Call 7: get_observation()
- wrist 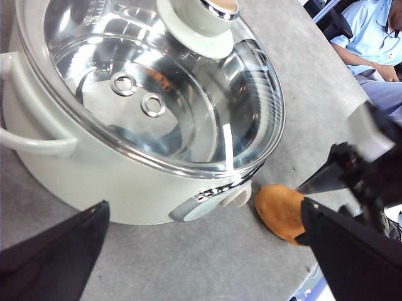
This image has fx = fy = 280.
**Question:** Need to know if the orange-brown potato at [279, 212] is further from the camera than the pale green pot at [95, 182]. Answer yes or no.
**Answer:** Yes

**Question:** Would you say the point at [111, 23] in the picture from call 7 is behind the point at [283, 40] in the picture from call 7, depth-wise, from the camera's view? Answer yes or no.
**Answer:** No

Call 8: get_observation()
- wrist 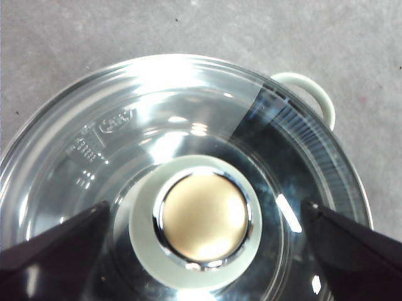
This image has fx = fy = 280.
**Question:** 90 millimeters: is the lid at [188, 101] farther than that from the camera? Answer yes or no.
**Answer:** Yes

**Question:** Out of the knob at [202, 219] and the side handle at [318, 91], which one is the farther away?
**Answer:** The side handle

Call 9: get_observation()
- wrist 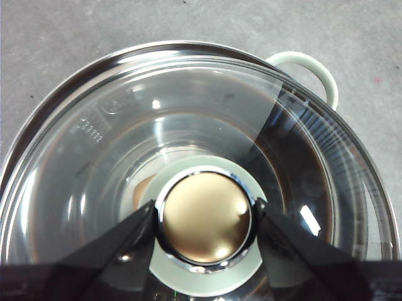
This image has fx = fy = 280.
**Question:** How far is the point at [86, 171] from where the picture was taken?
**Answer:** Roughly 185 millimeters

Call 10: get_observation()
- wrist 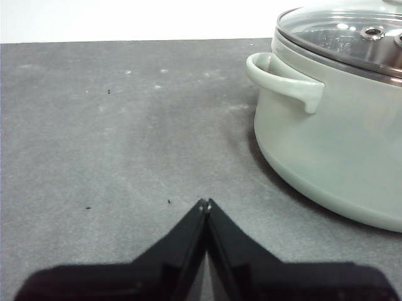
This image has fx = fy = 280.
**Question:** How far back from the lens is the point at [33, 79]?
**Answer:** Roughly 484 millimeters

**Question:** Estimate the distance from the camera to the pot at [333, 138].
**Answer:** Roughly 211 millimeters

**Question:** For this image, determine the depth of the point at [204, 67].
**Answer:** Roughly 556 millimeters

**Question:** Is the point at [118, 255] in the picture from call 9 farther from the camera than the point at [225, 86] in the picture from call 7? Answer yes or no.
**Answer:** No

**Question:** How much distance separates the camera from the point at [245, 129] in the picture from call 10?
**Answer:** Roughly 378 millimeters

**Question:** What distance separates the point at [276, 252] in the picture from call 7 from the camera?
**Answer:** Roughly 386 millimeters

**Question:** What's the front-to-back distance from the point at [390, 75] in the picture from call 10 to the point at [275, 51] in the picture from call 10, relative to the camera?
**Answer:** Roughly 79 millimeters

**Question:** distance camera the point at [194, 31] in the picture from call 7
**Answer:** Roughly 208 millimeters

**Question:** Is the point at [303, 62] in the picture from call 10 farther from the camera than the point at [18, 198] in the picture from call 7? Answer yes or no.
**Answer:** No

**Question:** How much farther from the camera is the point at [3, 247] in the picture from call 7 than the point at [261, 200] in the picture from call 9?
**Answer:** 110 millimeters

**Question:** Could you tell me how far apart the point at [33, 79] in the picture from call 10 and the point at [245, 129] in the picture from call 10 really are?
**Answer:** Roughly 371 millimeters

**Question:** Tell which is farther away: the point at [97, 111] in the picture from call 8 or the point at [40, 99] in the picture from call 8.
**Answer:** The point at [40, 99] in the picture from call 8

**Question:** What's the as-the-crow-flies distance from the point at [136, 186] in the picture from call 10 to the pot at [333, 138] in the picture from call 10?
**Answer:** Roughly 184 millimeters

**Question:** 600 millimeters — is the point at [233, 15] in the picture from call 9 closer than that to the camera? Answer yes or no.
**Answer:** Yes

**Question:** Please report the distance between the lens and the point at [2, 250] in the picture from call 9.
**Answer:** Roughly 142 millimeters

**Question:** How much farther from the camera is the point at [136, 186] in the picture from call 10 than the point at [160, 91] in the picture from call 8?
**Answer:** 72 millimeters

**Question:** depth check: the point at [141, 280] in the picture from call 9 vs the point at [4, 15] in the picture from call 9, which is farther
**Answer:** The point at [4, 15] in the picture from call 9

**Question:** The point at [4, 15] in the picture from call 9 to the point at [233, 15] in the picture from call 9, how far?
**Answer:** Roughly 301 millimeters

